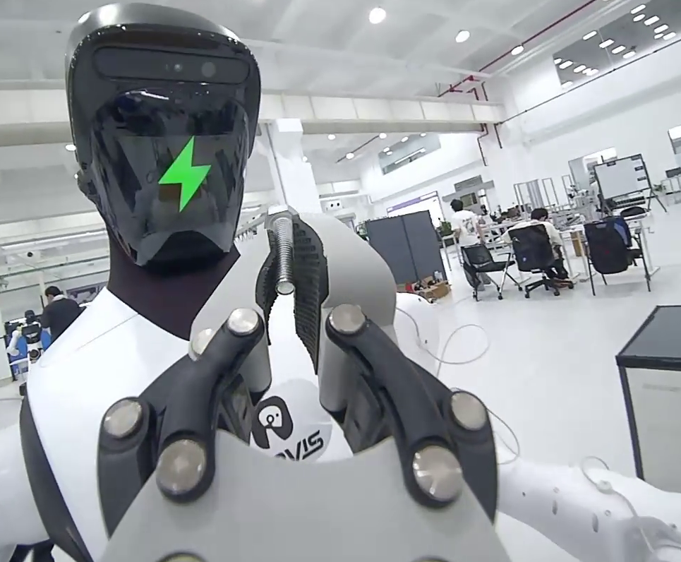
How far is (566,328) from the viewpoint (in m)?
2.73

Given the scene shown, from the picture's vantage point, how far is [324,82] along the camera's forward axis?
5.40 metres

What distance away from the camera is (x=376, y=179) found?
6.74 m

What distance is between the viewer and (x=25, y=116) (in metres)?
3.33

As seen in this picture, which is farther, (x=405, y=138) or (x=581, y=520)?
(x=405, y=138)

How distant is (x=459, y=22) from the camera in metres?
4.80

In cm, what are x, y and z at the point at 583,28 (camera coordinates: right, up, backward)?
(434.5, 441.6, -545.7)

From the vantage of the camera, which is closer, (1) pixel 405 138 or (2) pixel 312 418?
(2) pixel 312 418

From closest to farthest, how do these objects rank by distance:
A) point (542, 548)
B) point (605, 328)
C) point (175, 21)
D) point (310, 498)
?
point (310, 498), point (175, 21), point (542, 548), point (605, 328)

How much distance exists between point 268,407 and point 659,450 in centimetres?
85.0

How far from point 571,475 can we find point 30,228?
22.748 ft

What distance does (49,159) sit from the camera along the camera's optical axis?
14.220ft

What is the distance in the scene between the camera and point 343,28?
169.69 inches

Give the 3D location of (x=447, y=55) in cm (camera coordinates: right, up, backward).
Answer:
(188.0, 399.5, -562.1)

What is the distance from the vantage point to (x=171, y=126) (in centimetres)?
25.2

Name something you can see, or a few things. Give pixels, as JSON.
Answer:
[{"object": "bolt", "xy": [284, 259]}]

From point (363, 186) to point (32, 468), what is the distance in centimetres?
681.4

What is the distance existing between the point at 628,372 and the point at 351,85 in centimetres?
617.1
